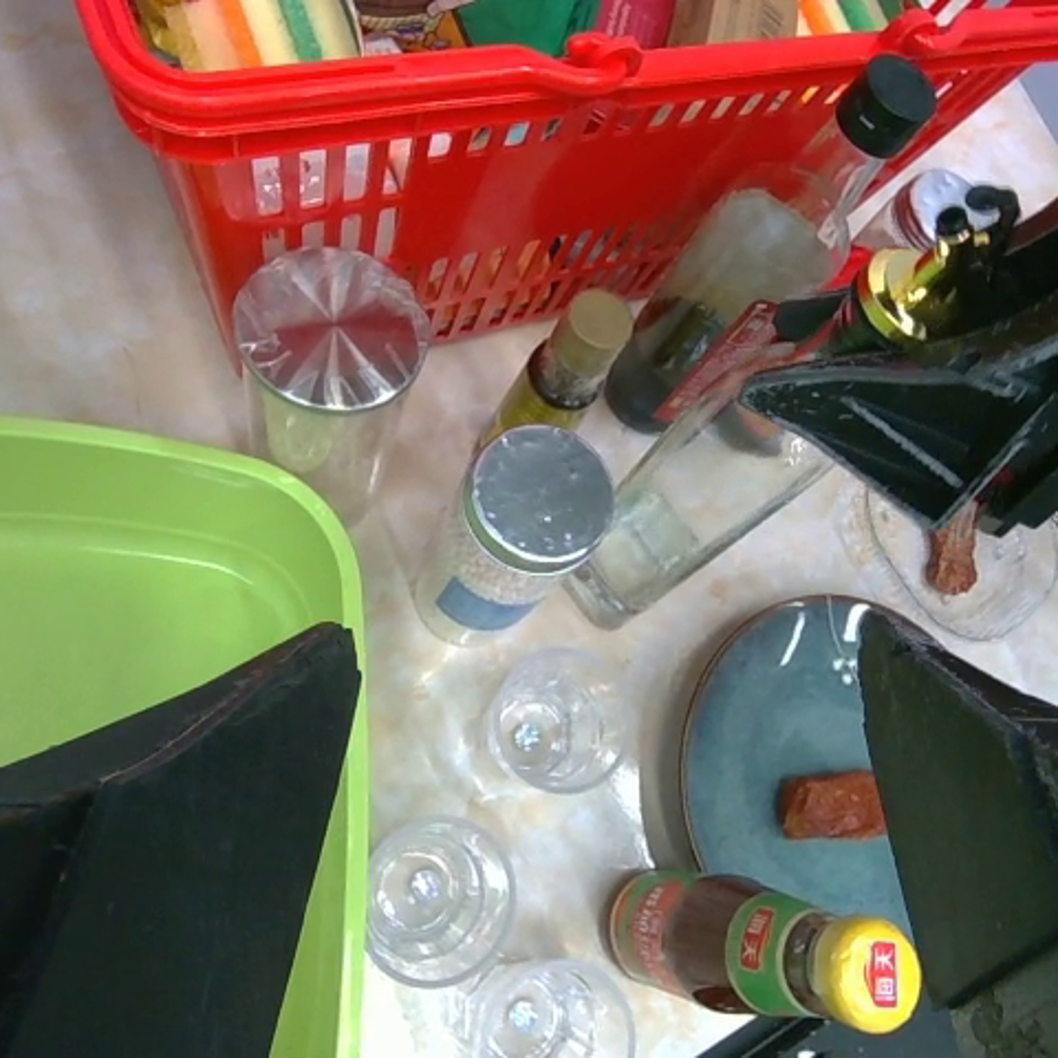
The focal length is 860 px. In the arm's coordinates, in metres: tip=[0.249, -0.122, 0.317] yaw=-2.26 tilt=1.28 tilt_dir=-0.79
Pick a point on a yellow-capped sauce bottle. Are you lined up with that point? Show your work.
Yellow-capped sauce bottle: pixel (726, 942)
Where the gripper would land if lowered straight down: (405, 798)
Offset right in the picture ≈ 0.109 m
Offset up in the picture ≈ -0.058 m
Picture right, in the arm's axes = (cos(yaw), sin(yaw)) = (cos(-2.26), sin(-2.26)) = (-0.636, -0.772)
Picture up, in the arm's axes = (-sin(yaw), cos(yaw)) = (0.772, -0.636)
Move = offset right * picture right + offset up * picture up = 0.109 * (-0.636, -0.772) + (-0.058) * (0.772, -0.636) = (-0.114, -0.047) m
New position = tip + move = (0.249, -0.122) + (-0.114, -0.047) = (0.135, -0.169) m
Length of the move = sqrt((-0.114)^2 + (-0.047)^2) = 0.123 m
Lined up (within 0.02 m)? 0.123 >= 0.02, so no
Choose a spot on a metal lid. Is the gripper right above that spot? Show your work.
Metal lid: pixel (329, 325)
Where the gripper would land if lowered straight down: (405, 798)
Offset right in the picture ≈ -0.059 m
Offset up in the picture ≈ 0.149 m
Picture right, in the arm's axes = (cos(yaw), sin(yaw)) = (cos(-2.26), sin(-2.26)) = (-0.636, -0.772)
Picture up, in the arm's axes = (-sin(yaw), cos(yaw)) = (0.772, -0.636)
Move = offset right * picture right + offset up * picture up = -0.059 * (-0.636, -0.772) + 0.149 * (0.772, -0.636) = (0.153, -0.049) m
New position = tip + move = (0.249, -0.122) + (0.153, -0.049) = (0.402, -0.171) m
Length of the move = sqrt(0.153^2 + (-0.049)^2) = 0.161 m
Lined up (within 0.02 m)? 0.161 >= 0.02, so no
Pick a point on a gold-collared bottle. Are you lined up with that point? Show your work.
Gold-collared bottle: pixel (558, 384)
Where the gripper would land if lowered straight down: (405, 798)
Offset right in the picture ≈ 0.037 m
Offset up in the picture ≈ 0.165 m
Picture right, in the arm's axes = (cos(yaw), sin(yaw)) = (cos(-2.26), sin(-2.26)) = (-0.636, -0.772)
Picture up, in the arm's axes = (-sin(yaw), cos(yaw)) = (0.772, -0.636)
Move = offset right * picture right + offset up * picture up = 0.037 * (-0.636, -0.772) + 0.165 * (0.772, -0.636) = (0.104, -0.134) m
New position = tip + move = (0.249, -0.122) + (0.104, -0.134) = (0.353, -0.256) m
Length of the move = sqrt(0.104^2 + (-0.134)^2) = 0.170 m
Lined up (within 0.02 m)? 0.170 >= 0.02, so no
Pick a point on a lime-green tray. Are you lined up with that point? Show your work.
Lime-green tray: pixel (80, 571)
Where the gripper would land if lowered straight down: (405, 798)
Offset right in the picture ≈ -0.159 m
Offset up in the picture ≈ 0.093 m
Picture right, in the arm's axes = (cos(yaw), sin(yaw)) = (cos(-2.26), sin(-2.26)) = (-0.636, -0.772)
Picture up, in the arm's axes = (-sin(yaw), cos(yaw)) = (0.772, -0.636)
Move = offset right * picture right + offset up * picture up = -0.159 * (-0.636, -0.772) + 0.093 * (0.772, -0.636) = (0.173, 0.064) m
New position = tip + move = (0.249, -0.122) + (0.173, 0.064) = (0.422, -0.058) m
Length of the move = sqrt(0.173^2 + 0.064^2) = 0.184 m
Lined up (within 0.02 m)? 0.184 >= 0.02, so no
